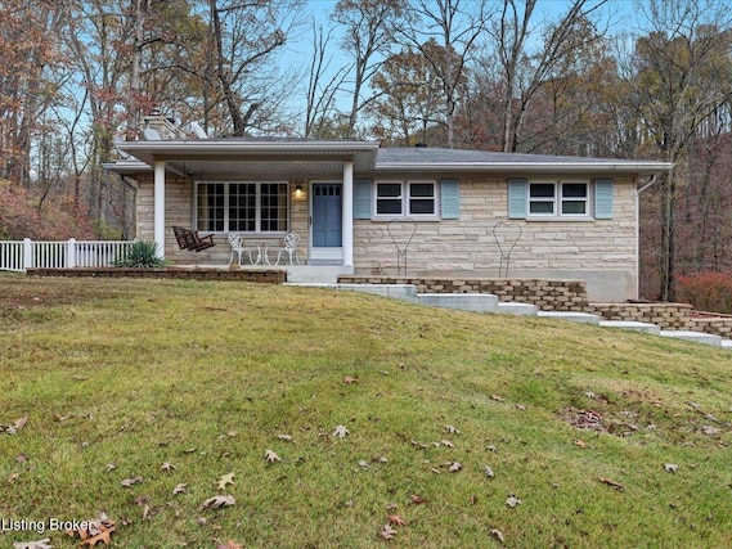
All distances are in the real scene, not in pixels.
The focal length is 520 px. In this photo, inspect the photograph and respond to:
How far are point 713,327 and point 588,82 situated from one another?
14138mm

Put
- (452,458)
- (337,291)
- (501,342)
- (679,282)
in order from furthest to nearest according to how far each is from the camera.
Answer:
(679,282) > (337,291) > (501,342) > (452,458)

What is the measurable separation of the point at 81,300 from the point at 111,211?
22491 millimetres

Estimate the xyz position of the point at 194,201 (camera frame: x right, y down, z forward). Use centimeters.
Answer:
(-410, -176, 1229)

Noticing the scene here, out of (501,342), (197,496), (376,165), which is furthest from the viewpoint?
(376,165)

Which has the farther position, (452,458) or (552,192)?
(552,192)

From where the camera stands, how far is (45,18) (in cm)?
1846

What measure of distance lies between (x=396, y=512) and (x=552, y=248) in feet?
34.8

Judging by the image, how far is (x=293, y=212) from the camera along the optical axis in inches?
490

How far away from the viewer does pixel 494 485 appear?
300 centimetres

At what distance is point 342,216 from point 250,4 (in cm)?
1280

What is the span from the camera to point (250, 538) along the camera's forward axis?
237 cm

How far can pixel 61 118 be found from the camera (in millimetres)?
20889

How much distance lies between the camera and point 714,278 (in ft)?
50.0

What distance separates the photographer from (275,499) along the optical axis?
2.67 metres

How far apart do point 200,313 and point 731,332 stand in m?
9.84

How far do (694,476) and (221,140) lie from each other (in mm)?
9830

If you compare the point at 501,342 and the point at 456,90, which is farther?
the point at 456,90

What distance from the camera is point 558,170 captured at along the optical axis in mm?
11848

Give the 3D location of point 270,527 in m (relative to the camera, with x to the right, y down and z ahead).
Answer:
(-0.46, 1.21, 2.46)

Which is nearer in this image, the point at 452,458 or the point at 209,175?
the point at 452,458

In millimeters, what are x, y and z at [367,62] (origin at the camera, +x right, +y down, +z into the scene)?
(51, -9422, 22877)

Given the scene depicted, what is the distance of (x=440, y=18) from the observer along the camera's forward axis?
21099mm
